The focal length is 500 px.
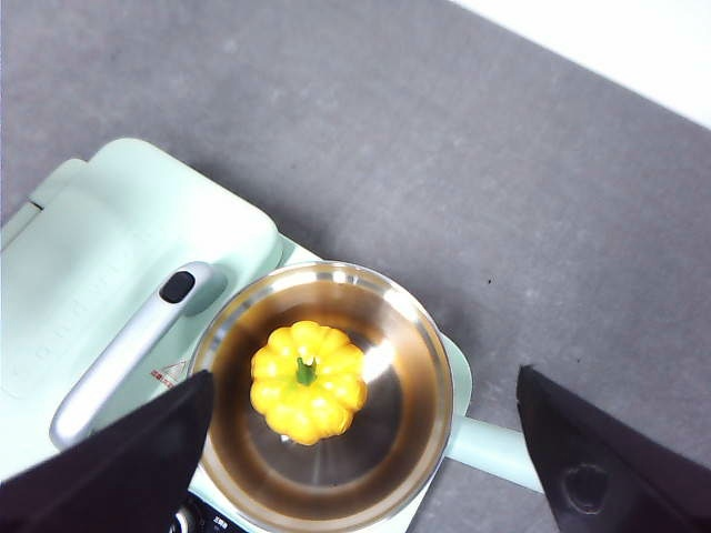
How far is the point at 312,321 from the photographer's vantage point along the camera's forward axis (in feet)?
1.121

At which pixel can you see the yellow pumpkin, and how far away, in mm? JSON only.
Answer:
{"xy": [308, 379], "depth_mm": 322}

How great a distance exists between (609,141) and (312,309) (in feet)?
1.301

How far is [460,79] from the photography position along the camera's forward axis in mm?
562

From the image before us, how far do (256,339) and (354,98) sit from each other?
321 mm

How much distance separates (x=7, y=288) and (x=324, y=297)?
223mm

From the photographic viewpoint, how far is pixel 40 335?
0.339m

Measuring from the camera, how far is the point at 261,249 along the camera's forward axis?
14.66 inches

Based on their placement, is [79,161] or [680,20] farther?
[680,20]

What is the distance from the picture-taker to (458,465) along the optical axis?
1.358 feet

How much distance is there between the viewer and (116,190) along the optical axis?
38.3cm

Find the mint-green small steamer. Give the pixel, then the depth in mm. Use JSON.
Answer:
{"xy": [144, 222], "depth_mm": 374}

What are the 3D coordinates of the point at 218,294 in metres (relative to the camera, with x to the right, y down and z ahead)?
(-0.104, 0.021, 0.357)

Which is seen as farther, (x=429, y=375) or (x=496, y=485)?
(x=496, y=485)

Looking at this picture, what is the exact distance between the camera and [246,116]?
0.526 metres

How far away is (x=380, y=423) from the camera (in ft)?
1.069

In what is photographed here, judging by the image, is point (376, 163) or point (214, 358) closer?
point (214, 358)

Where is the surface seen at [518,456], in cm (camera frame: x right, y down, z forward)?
(9.3, 11.7, 30.6)

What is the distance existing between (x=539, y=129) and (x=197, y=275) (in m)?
0.399
